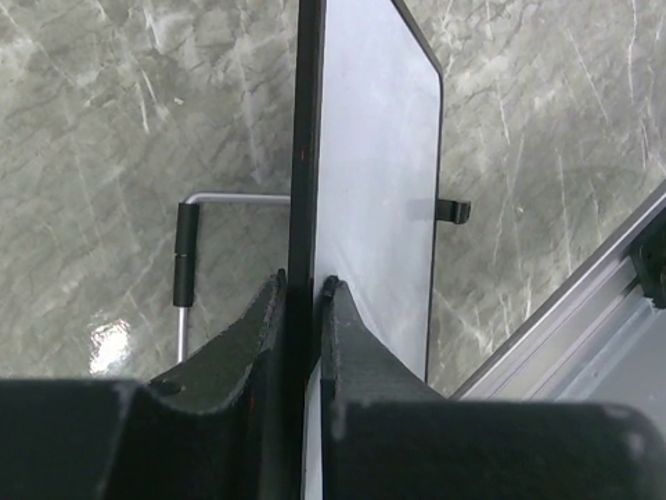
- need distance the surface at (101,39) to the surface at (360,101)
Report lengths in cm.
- Around 15.3cm.
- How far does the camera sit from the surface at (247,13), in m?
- Around 0.281m.
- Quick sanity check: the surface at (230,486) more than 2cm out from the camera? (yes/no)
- Yes.
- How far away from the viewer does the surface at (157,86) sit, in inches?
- Around 10.4in.
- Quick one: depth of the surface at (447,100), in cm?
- Around 34.7cm.
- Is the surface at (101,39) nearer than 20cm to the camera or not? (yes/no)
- No.
